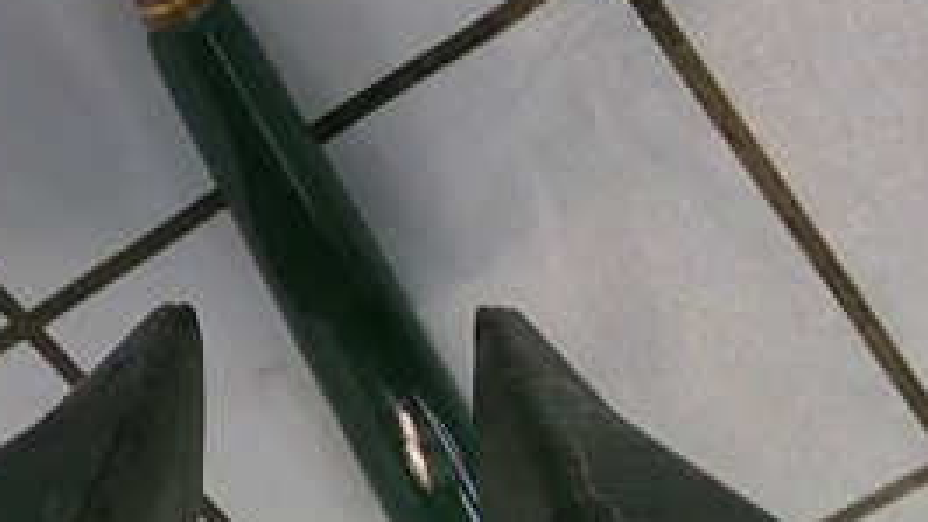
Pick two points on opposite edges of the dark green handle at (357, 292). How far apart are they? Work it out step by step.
Physical size ~ 1.3 cm
Edge pixels: (292, 327), (394, 273)
Size in pixels = sqrt((394 - 292)**2 + (327 - 273)**2) = 115 px
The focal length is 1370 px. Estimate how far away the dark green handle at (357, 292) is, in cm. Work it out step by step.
Distance = focal length * physical size / size in pixels = 1370 * 1.3 / 115 = 15.5 cm
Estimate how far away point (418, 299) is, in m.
0.16
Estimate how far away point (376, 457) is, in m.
0.16
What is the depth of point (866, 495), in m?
0.17
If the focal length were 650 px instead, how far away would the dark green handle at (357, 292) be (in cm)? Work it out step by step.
Distance = focal length * physical size / size in pixels = 650 * 1.3 / 115 = 7.3 cm
